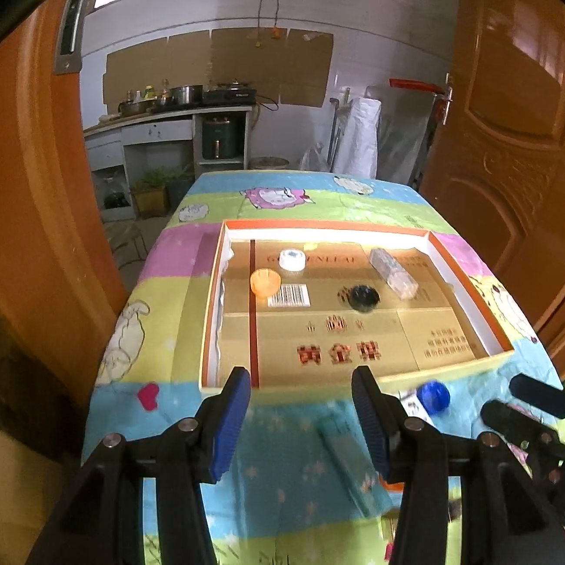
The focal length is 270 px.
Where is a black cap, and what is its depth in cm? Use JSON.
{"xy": [363, 297], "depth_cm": 26.5}
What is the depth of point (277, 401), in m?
0.185
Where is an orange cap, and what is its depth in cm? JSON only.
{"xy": [264, 282], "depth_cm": 26.3}
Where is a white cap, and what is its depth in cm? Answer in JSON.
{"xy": [292, 259], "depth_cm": 29.7}
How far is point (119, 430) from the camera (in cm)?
15.4
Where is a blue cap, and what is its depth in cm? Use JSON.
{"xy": [434, 395], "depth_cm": 19.8}
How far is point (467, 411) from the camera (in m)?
0.198
